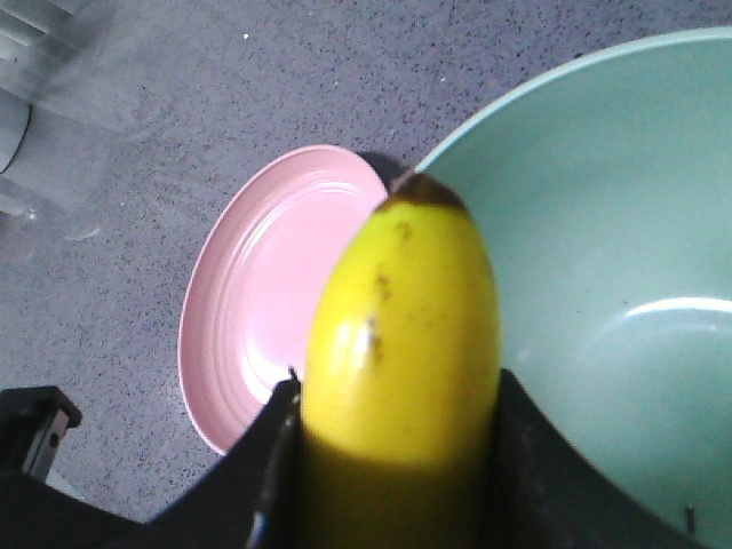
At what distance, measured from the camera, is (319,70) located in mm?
440

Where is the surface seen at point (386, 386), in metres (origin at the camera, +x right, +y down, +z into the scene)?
(0.002, 0.018, 0.080)

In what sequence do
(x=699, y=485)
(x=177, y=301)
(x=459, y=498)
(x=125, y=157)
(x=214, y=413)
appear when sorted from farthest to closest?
(x=125, y=157) > (x=177, y=301) > (x=214, y=413) > (x=699, y=485) > (x=459, y=498)

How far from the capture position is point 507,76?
0.31 m

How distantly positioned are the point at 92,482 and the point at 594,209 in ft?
1.48

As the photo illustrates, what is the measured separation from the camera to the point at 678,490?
0.644 feet

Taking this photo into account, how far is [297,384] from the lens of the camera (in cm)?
10.0

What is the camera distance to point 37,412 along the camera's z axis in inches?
6.91

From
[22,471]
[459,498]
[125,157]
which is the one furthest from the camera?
[125,157]

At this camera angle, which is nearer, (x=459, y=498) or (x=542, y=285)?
(x=459, y=498)

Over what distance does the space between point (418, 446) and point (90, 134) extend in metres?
0.80

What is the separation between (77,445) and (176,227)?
0.21 metres

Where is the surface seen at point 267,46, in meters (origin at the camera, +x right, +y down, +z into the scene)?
(-0.094, -0.196, 0.511)

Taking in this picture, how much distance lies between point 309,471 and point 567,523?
0.03 metres

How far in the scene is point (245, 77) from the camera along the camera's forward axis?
51.8cm

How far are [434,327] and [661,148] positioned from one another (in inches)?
5.49

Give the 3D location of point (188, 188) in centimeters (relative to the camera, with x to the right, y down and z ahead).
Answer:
(-16.9, -6.9, 52.2)

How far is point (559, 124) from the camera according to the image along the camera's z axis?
0.605ft

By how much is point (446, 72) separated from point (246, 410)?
246 mm

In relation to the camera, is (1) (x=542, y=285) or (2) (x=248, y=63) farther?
(2) (x=248, y=63)

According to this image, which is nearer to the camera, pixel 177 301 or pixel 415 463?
pixel 415 463

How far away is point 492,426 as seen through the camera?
0.09m

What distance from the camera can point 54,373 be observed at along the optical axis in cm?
58.7
